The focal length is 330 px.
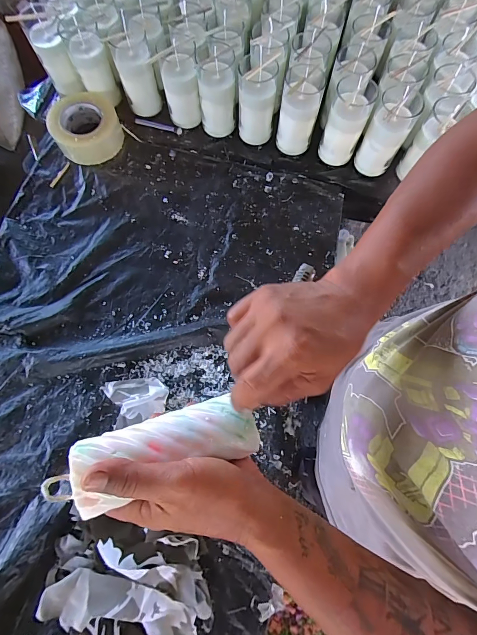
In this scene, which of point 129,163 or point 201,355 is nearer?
point 201,355

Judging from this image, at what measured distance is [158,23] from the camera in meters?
0.587

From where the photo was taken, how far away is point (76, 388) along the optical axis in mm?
540

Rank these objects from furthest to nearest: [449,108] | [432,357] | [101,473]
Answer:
1. [449,108]
2. [432,357]
3. [101,473]

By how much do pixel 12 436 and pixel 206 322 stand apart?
35.1cm

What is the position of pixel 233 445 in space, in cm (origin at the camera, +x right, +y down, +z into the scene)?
(-0.4, 10.1, 26.1)

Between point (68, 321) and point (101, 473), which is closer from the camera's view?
point (101, 473)

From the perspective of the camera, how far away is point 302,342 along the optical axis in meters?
0.219

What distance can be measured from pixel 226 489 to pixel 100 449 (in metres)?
0.095

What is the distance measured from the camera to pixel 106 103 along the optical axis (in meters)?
0.634

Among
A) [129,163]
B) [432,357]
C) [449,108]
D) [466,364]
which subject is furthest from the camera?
[129,163]

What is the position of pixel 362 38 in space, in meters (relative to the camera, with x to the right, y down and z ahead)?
(0.208, -0.472, 0.561)

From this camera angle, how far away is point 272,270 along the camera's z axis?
593 mm

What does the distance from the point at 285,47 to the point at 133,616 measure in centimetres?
88.4

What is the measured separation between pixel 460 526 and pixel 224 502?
166 mm

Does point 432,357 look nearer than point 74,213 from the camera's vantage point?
Yes

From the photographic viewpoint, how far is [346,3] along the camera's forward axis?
0.589 metres

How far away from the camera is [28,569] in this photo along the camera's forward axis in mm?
464

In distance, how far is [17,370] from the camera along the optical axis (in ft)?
1.770

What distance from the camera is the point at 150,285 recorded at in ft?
1.929

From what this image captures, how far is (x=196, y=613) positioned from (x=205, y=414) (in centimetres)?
36.3

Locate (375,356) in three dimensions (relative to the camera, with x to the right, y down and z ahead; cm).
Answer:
(14.6, 4.2, 35.4)

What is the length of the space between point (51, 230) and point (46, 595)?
560 mm
